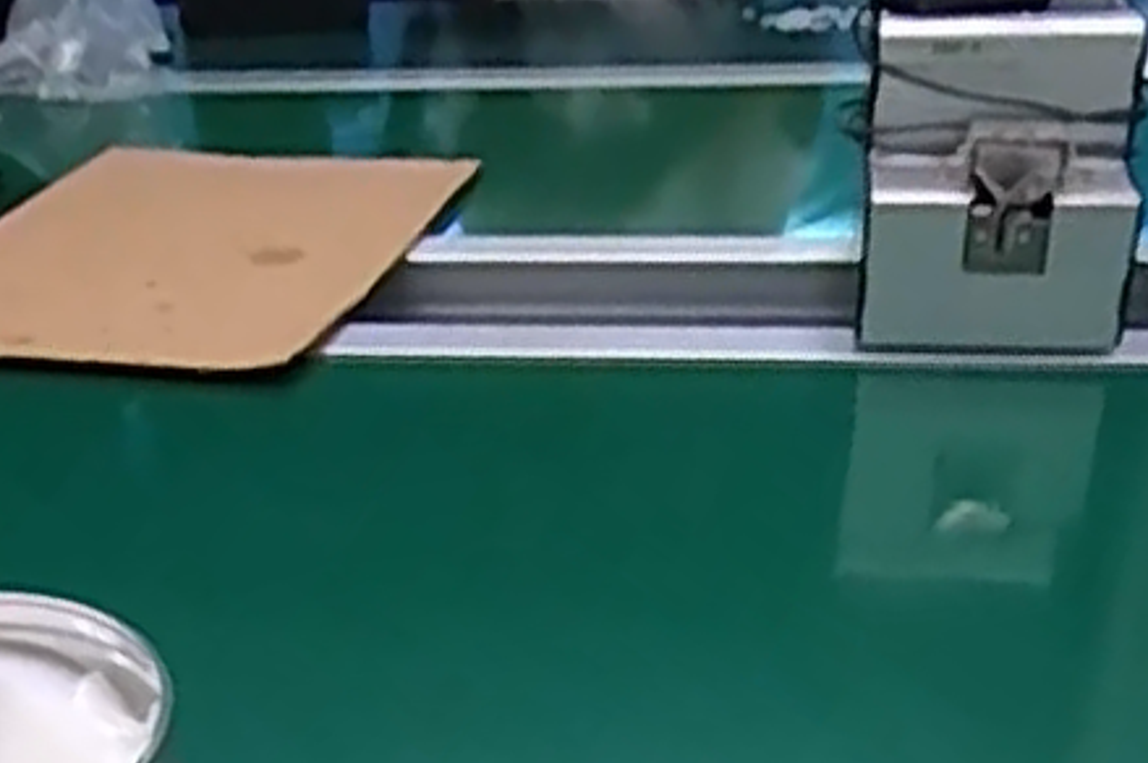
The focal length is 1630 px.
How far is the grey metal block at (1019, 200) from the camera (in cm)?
80.1
